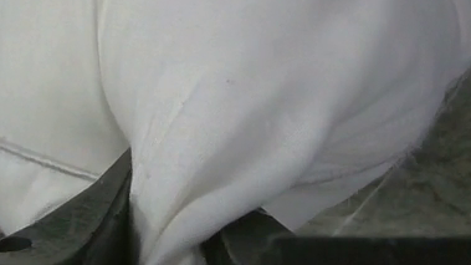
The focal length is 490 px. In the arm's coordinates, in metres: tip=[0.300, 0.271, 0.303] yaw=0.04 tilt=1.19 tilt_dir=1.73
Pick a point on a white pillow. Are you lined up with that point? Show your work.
White pillow: at (205, 10)
Going straight down, the gripper lands at: (171, 156)
Gap right in the image ≈ 0.019 m
Gap up in the image ≈ 0.030 m
Image right, in the arm's axes = (cos(yaw), sin(yaw)) = (cos(0.04), sin(0.04)) = (0.999, 0.040)
Image up, in the arm's axes = (-sin(yaw), cos(yaw)) = (-0.040, 0.999)
Move = gap right × image right + gap up × image up = 0.019 × (0.999, 0.040) + 0.030 × (-0.040, 0.999) = (0.018, 0.031) m
New position = tip + move = (0.300, 0.271) + (0.018, 0.031) = (0.318, 0.302) m
Distance to move = √(0.018² + 0.031²) = 0.036 m
Lined up (within 0.02 m)? 0.036 ≥ 0.02, so no
